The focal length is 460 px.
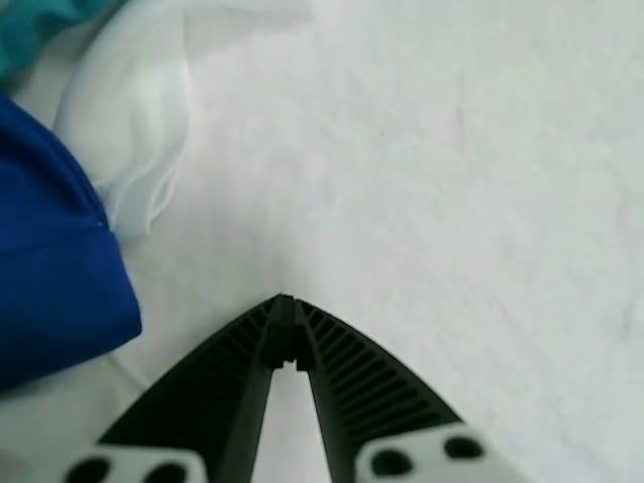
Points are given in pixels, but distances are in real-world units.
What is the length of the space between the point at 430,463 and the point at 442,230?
0.08 m

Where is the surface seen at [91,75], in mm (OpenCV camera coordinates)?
(-60, -43, 125)

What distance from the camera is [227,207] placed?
5.57 inches

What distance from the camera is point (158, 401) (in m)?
0.09

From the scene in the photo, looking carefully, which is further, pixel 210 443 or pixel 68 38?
pixel 68 38

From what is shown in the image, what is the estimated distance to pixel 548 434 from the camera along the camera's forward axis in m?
0.15

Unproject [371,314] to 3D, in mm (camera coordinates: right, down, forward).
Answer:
(19, 25, 145)

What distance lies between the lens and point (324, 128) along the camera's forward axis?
0.458 feet

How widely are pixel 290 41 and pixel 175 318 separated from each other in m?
0.09

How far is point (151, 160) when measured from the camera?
13.3cm

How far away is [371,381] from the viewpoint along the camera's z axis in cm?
9.6

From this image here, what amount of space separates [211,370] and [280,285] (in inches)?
1.94

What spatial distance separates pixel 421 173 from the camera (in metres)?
0.14

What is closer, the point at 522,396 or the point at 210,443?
the point at 210,443

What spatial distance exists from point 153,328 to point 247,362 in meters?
0.06

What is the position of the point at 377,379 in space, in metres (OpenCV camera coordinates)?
(0.014, 0.030, 0.097)

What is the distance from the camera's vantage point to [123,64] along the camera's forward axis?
126mm

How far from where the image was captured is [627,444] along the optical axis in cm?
15.2

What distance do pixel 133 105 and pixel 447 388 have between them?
130mm

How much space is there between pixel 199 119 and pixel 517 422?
14.0cm

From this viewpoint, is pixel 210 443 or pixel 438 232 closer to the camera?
pixel 210 443
